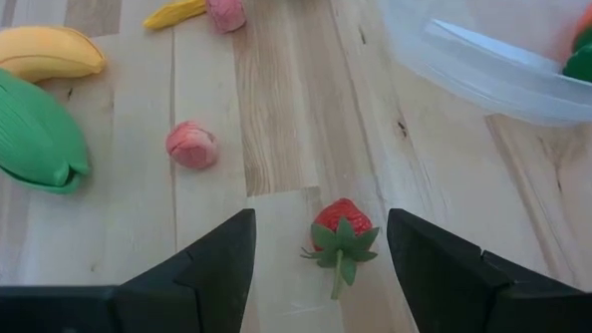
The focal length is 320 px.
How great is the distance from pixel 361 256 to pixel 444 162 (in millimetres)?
82

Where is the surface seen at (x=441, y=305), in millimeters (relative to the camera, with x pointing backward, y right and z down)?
(-75, 34, 32)

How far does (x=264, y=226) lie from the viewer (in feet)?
0.629

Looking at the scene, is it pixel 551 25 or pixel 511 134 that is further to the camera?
pixel 551 25

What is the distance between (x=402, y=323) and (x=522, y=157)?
123 mm

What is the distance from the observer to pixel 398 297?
176mm

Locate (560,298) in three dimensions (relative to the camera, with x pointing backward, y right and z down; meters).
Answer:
(-0.046, 0.037, 0.019)

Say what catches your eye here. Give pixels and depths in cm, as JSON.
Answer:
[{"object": "strawberry", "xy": [343, 226], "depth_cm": 15.9}]

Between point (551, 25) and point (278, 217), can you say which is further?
point (551, 25)

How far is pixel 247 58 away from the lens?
23.2 cm

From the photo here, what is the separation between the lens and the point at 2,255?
19.1cm

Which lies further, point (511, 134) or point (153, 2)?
point (153, 2)

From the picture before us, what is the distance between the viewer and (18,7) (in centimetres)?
26.2

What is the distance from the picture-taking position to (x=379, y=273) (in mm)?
180

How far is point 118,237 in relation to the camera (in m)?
0.193

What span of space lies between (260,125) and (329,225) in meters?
0.085

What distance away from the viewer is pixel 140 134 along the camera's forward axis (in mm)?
215

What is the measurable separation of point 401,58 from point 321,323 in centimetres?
17.8
